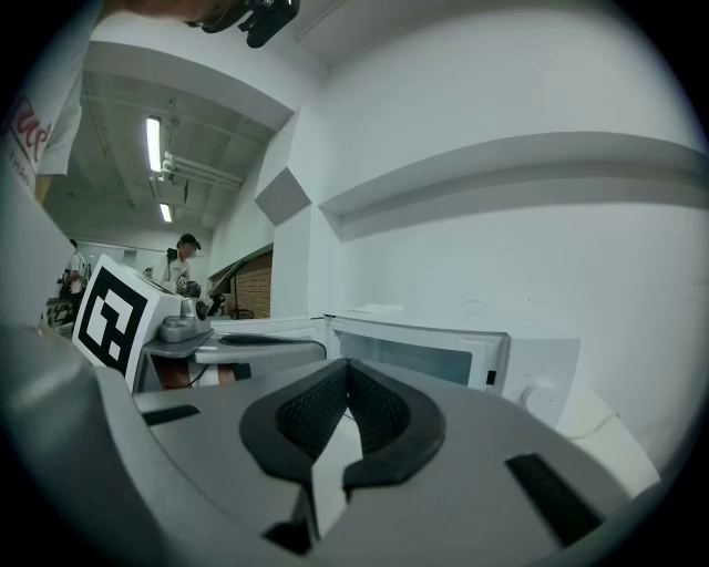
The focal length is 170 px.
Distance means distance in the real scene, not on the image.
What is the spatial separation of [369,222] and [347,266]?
241 millimetres

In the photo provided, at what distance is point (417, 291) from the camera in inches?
23.63

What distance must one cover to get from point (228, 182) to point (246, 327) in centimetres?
333.3

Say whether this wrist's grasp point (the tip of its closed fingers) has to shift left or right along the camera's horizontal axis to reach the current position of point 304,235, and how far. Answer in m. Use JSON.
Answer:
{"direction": "left", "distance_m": 0.226}

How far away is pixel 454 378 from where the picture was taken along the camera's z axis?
0.404 meters

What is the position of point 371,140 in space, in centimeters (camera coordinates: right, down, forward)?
(7.7, -58.4, 57.4)

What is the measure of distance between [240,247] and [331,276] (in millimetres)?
1614

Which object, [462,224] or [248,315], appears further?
[248,315]

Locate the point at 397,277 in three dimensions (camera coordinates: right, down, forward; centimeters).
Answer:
(17.6, -1.1, 65.5)

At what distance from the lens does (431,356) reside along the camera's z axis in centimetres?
46.6

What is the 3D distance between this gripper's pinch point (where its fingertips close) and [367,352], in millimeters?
461

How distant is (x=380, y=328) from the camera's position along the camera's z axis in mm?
299

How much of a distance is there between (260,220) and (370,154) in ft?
4.083

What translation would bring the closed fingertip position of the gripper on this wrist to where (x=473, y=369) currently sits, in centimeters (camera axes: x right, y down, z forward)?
(18.3, 7.7, 8.9)

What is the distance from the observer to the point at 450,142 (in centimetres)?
38.0

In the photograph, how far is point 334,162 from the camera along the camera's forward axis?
71.1 cm

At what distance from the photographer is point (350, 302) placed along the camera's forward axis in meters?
0.800

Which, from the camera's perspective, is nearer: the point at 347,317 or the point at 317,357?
the point at 317,357

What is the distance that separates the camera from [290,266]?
818mm

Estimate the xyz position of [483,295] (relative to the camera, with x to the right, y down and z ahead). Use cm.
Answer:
(41.7, 4.8, 45.5)

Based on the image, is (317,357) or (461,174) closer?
(317,357)

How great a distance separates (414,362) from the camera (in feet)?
1.631

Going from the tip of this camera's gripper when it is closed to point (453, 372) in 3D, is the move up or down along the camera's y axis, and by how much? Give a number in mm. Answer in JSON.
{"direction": "down", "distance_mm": 217}

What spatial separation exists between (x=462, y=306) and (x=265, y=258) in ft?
5.595

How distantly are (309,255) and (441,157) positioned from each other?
2.041 ft

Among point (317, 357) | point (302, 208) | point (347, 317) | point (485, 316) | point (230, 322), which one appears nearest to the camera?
point (317, 357)

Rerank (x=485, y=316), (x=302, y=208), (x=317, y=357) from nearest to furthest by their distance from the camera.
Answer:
(x=317, y=357)
(x=485, y=316)
(x=302, y=208)
